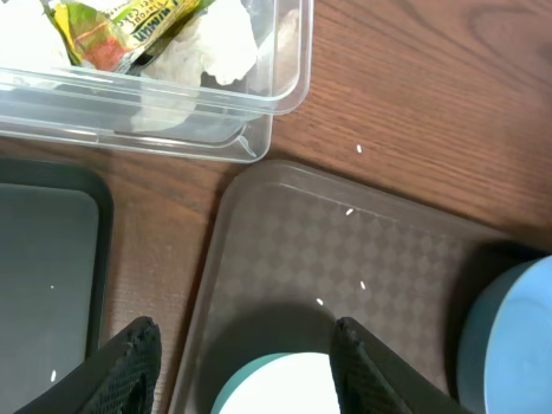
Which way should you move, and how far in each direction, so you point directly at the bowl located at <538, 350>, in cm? 26.9 centimeters right, 20.1 centimeters down
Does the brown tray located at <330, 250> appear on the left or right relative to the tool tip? right
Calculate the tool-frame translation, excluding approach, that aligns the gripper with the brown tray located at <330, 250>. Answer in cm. 6.8 centimeters right, 9.2 centimeters down
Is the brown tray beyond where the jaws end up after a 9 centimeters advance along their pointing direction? yes
